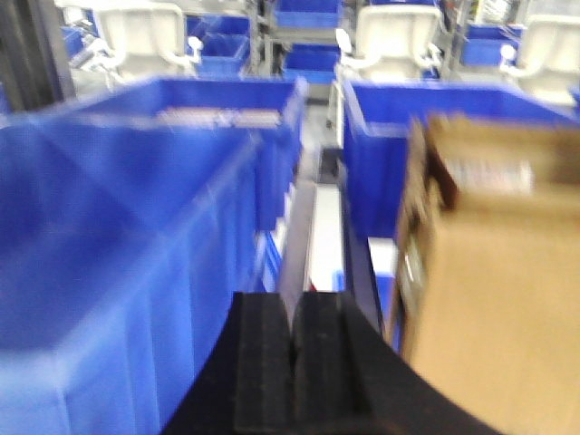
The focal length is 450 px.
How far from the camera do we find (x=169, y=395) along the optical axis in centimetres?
30.2

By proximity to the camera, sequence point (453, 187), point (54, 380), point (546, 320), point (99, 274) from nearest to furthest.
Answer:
1. point (54, 380)
2. point (546, 320)
3. point (453, 187)
4. point (99, 274)

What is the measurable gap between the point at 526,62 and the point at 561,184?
6.088 ft

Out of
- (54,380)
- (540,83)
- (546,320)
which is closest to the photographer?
(54,380)

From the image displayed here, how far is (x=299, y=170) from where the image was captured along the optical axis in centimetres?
83.9

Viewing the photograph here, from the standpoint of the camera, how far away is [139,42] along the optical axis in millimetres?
2059

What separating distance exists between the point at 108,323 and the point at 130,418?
73 millimetres

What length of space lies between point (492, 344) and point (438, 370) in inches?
1.53

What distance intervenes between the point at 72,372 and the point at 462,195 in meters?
0.236

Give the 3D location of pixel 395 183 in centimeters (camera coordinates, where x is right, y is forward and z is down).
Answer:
(13.9, 59.0, -2.7)

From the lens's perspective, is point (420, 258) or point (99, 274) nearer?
point (420, 258)

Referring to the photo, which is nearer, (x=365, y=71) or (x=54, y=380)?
(x=54, y=380)

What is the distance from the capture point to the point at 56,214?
614 millimetres

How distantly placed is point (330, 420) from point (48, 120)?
59.9cm

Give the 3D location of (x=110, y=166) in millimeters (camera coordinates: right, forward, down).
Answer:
(-234, 587, -49)

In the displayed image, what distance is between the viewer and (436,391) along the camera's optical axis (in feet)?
0.257

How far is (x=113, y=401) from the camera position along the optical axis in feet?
0.726

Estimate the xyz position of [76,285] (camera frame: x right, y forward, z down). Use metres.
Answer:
(-0.238, 0.505, 0.092)

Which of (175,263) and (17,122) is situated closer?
(175,263)

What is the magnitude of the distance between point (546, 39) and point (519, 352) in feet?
6.909

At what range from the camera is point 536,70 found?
2.026 meters

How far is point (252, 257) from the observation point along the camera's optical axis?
1.798ft

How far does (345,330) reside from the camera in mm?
99
